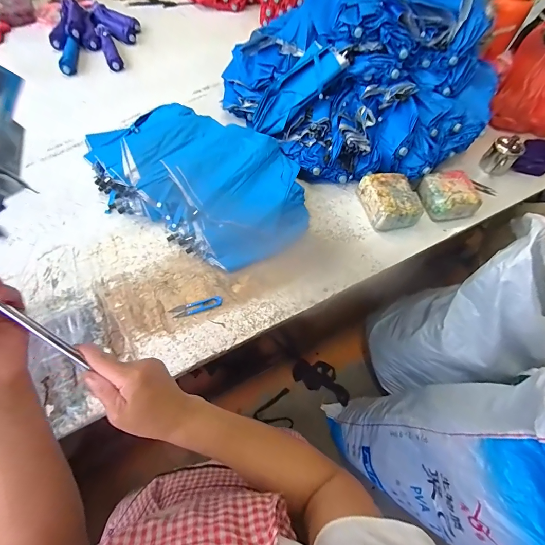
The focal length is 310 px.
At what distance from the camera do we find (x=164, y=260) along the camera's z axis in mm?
738

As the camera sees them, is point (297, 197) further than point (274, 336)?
No

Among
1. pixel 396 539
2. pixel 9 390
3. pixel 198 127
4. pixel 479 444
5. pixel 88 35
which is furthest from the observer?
pixel 88 35

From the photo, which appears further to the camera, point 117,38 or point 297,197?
point 117,38

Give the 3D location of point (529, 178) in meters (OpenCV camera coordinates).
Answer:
(0.796, -0.290, 0.945)

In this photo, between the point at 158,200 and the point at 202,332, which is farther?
the point at 158,200

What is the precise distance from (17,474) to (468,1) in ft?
4.191

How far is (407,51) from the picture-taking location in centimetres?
82.7

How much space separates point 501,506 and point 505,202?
2.381 feet

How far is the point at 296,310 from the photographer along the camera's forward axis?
0.688m

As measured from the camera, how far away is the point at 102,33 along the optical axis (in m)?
1.129

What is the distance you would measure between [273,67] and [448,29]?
1.543 feet

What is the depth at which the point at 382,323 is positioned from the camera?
48.72 inches

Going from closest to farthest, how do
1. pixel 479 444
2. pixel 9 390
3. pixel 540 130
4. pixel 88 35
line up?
pixel 9 390 → pixel 479 444 → pixel 540 130 → pixel 88 35

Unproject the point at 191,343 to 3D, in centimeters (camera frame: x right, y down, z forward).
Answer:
(-17.2, 14.9, 64.4)

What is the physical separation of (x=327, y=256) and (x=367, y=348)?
772mm

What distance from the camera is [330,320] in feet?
4.446

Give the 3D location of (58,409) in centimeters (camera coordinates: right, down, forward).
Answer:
(-39.7, 25.4, 56.6)

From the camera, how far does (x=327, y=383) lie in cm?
133.2

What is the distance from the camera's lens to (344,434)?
44.67 inches

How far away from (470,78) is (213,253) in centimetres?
88.8

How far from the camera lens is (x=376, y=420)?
1.002 metres

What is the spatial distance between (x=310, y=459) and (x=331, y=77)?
0.879m
